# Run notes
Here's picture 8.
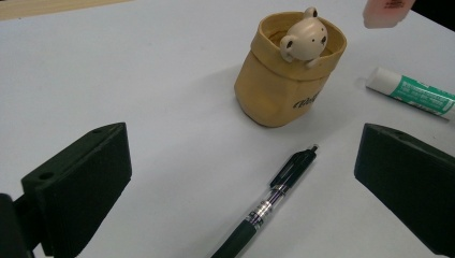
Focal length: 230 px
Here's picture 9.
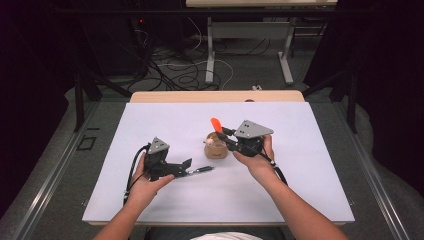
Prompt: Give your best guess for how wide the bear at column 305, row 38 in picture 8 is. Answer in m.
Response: ~0.03 m

